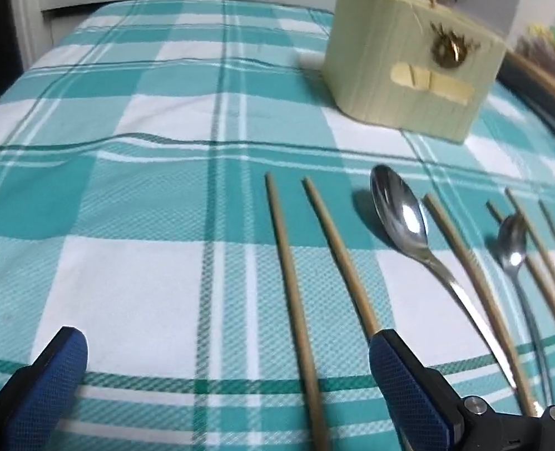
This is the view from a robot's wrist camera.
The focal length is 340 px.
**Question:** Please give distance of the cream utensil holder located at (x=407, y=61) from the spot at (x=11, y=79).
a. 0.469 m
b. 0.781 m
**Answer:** b. 0.781 m

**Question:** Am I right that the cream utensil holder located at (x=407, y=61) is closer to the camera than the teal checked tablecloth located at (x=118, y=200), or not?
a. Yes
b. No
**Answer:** b. No

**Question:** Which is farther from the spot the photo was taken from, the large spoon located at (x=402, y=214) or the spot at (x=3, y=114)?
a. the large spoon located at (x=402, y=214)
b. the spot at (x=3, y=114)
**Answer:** b. the spot at (x=3, y=114)

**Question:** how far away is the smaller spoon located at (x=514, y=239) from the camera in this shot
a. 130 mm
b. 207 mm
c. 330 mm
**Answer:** b. 207 mm

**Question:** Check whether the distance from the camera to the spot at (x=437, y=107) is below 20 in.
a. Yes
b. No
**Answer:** a. Yes

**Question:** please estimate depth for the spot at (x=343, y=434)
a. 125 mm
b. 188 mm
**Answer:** a. 125 mm

